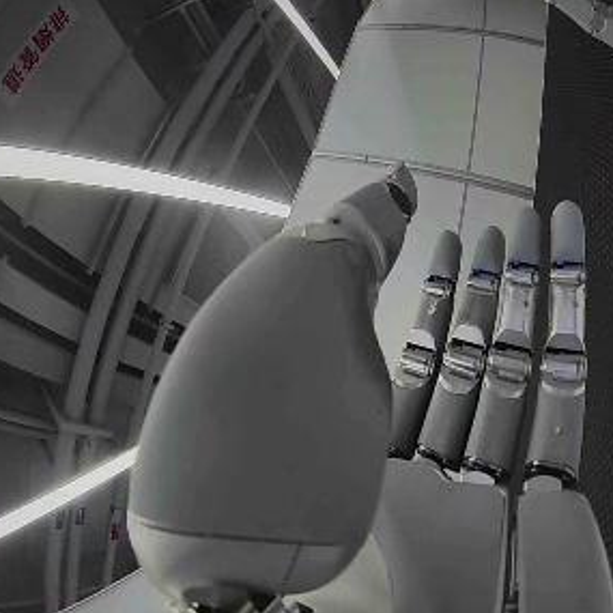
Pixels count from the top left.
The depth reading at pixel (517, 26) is 1.17 m.
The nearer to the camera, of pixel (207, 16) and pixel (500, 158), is pixel (500, 158).
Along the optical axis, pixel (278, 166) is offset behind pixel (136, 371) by 0.88 m.
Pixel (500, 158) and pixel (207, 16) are 2.67 m apart.
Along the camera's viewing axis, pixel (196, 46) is 2.30 m out.
